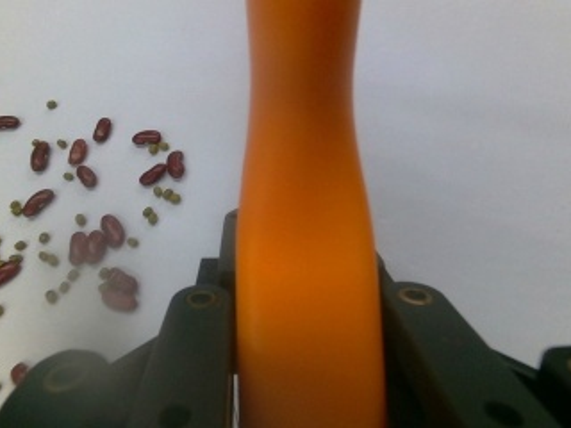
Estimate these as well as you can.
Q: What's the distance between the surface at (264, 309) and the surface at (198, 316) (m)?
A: around 0.012 meters
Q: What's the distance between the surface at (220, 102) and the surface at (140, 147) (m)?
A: around 0.049 meters
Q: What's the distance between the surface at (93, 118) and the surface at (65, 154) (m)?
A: around 0.026 meters
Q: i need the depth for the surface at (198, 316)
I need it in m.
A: around 0.068 meters
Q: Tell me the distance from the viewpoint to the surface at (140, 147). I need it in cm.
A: around 19.5 centimeters
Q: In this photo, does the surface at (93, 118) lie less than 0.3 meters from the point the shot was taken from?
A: yes
